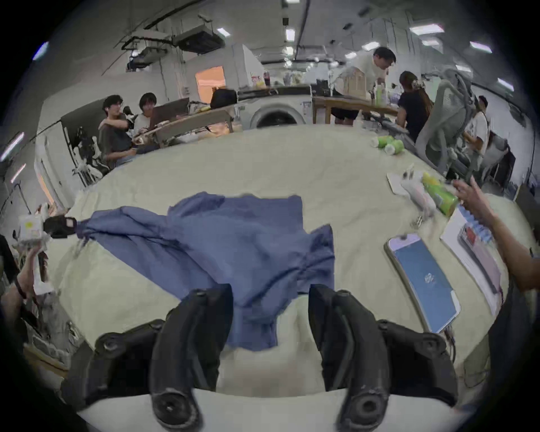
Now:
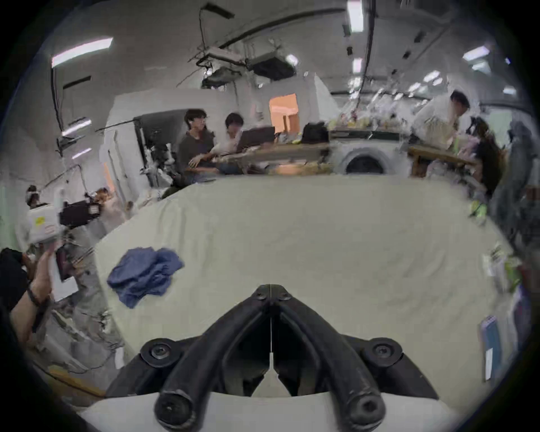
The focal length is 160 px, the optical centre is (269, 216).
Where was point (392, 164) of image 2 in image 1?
[302, 116]
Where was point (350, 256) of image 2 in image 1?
[206, 186]
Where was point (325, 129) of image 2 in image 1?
[233, 92]
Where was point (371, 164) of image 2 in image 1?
[282, 120]
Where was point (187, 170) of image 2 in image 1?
[108, 157]
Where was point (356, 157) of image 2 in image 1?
[265, 114]
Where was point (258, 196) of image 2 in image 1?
[159, 162]
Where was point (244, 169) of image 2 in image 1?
[162, 144]
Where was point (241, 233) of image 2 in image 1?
[133, 193]
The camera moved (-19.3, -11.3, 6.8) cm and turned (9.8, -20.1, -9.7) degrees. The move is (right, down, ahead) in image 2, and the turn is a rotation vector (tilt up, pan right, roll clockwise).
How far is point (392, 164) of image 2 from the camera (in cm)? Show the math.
Same point in image 1: (302, 116)
Lens distortion: too large to triangulate
Estimated depth ≈ 96.9 cm
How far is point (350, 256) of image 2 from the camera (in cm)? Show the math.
Same point in image 1: (206, 186)
Lens distortion: too large to triangulate
Estimated depth ≈ 33.1 cm
